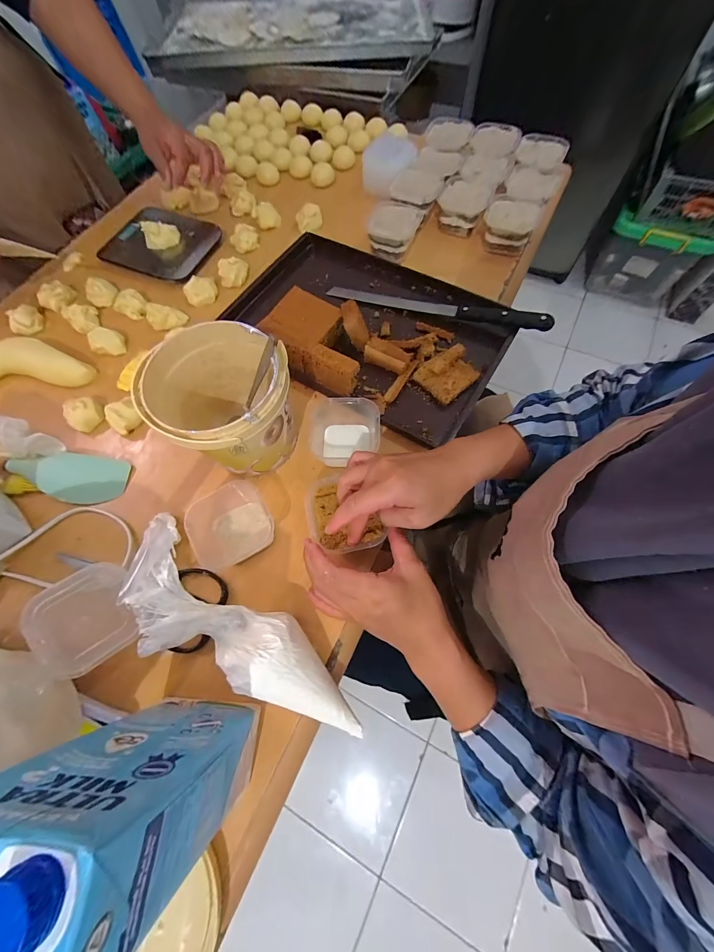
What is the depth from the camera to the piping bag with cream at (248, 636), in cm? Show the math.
Edge pixels: (136, 552), (361, 738)
Physical size across the view: about 24.7 cm
Size in pixels = sqrt((361 - 136)^2 + (738 - 552)^2) = 292 px
Focal length: about 320 px
Distance = focal length * physical size / size in pixels = 320 * 24.7 / 292 = 27.1 cm
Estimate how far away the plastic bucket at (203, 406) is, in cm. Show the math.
Edge pixels: (131, 397), (289, 397)
Physical size across the view: about 16.7 cm
Size in pixels = 289 - 131 = 158 px
Distance = focal length * physical size / size in pixels = 320 * 16.7 / 158 = 33.8 cm
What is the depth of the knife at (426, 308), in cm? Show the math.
Edge pixels: (327, 295), (554, 323)
Physical size across the view: about 31.6 cm
Size in pixels = sqrt((554 - 327)^2 + (323 - 295)^2) = 229 px
Distance = focal length * physical size / size in pixels = 320 * 31.6 / 229 = 44.2 cm
